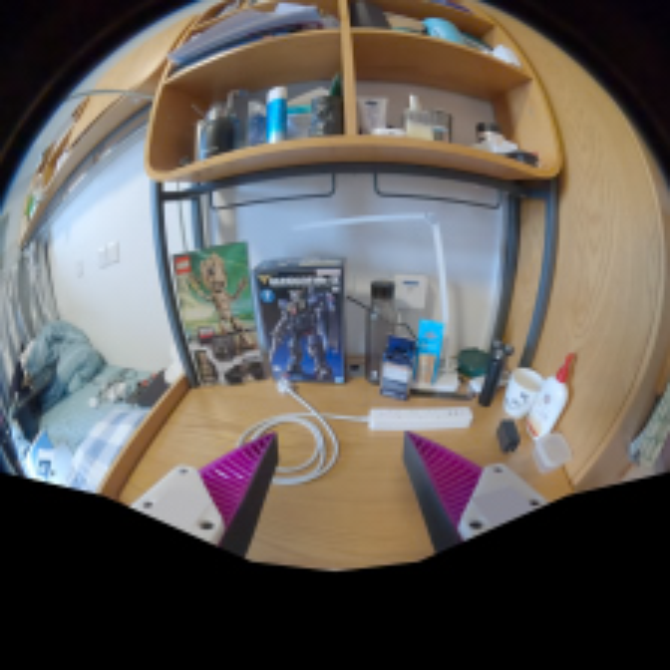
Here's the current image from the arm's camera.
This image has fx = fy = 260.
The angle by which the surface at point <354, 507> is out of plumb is 90°.
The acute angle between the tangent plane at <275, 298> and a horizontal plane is 87°.
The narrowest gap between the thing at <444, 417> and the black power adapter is 5.9 centimetres.
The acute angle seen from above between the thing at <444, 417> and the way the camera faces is 84°.
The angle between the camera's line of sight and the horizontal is 27°.
